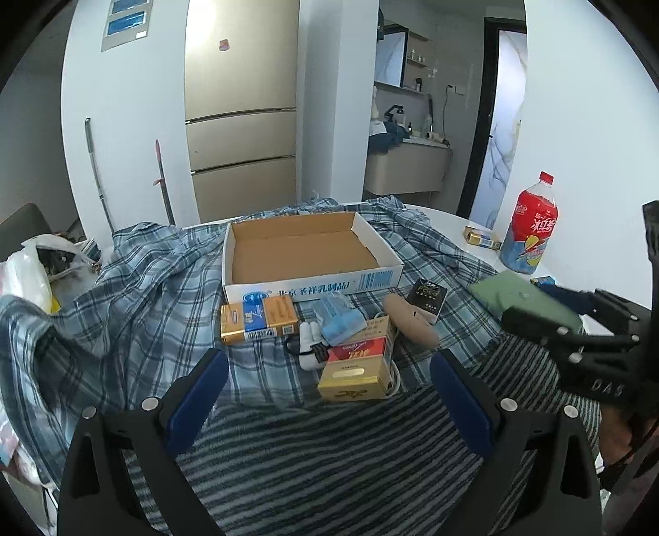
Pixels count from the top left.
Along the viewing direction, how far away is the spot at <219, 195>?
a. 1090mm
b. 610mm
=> a
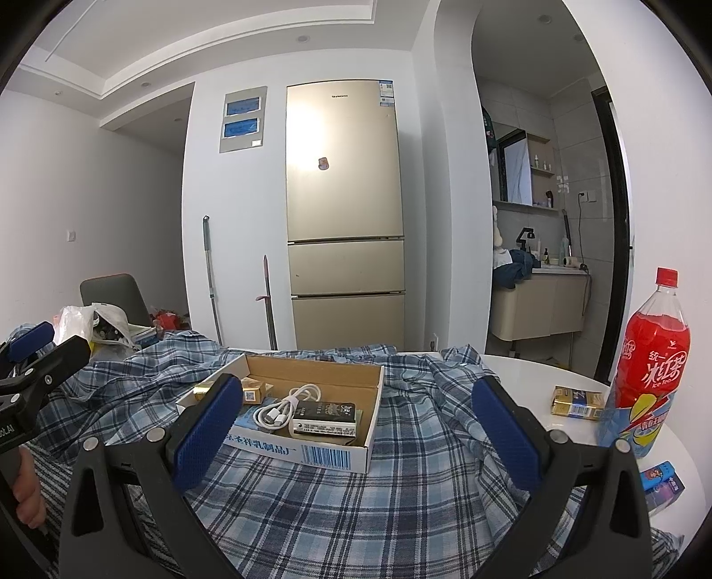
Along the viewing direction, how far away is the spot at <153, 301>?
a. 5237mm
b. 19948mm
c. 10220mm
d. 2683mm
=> d
